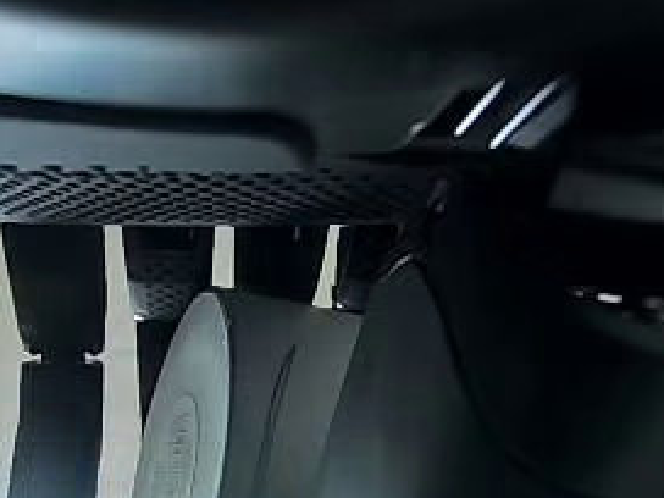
The spot at [435, 350] is at a depth of 6.1cm.
The spot at [423, 479] is at a depth of 6.0cm.
The spot at [340, 487] is at a depth of 7.3cm.
The spot at [399, 413] is at a depth of 6.5cm.
